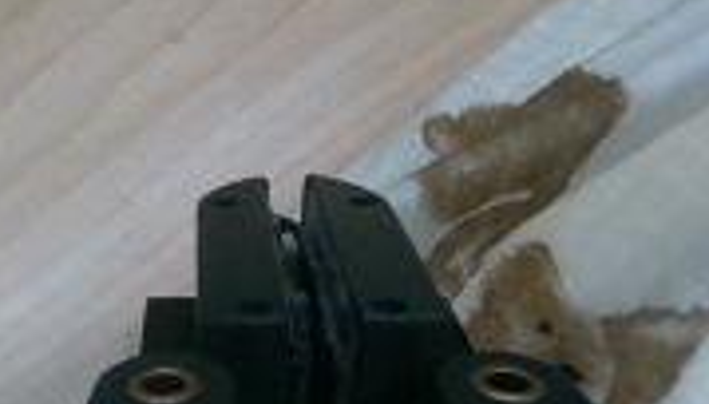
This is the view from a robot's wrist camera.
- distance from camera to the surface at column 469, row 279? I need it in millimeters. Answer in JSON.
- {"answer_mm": 173}
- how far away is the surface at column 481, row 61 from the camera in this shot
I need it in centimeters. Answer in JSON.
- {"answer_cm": 20.9}
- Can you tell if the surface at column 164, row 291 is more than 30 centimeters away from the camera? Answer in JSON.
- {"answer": false}
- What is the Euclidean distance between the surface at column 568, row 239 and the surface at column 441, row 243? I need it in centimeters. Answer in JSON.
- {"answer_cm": 3.1}
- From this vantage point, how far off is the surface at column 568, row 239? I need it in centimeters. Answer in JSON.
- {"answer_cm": 18.6}
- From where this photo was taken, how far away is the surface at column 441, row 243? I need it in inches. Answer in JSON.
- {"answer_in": 6.8}
